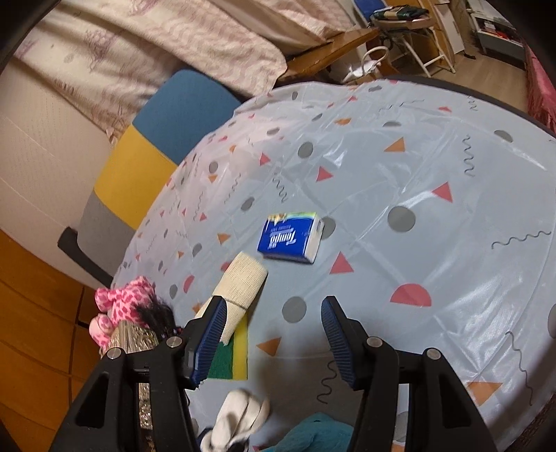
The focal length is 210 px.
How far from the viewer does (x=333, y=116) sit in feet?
1.114

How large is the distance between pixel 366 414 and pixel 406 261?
16.8 centimetres

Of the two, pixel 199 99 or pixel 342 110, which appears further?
pixel 199 99

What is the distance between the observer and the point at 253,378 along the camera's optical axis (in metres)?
0.213

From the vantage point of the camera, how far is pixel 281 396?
0.181 meters

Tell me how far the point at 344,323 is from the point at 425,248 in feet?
0.455

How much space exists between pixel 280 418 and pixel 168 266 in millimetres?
431

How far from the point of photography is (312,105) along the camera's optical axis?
16.80 inches

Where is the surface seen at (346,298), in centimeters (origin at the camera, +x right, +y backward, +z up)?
(7.1, -19.6, -5.4)

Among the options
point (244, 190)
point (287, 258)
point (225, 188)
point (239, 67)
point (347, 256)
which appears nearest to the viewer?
point (347, 256)

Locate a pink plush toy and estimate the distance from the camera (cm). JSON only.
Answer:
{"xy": [122, 303], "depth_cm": 35.5}

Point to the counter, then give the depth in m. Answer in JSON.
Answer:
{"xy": [400, 167], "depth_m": 0.216}

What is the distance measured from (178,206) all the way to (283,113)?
0.388 metres

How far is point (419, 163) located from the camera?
0.200 m

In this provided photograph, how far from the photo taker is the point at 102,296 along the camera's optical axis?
34.2 centimetres

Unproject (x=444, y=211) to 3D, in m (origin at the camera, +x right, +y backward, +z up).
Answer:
(0.172, -0.163, 0.033)

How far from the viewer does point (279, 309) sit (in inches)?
9.43

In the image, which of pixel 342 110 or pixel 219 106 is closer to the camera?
pixel 342 110

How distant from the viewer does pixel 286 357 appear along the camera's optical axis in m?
0.203
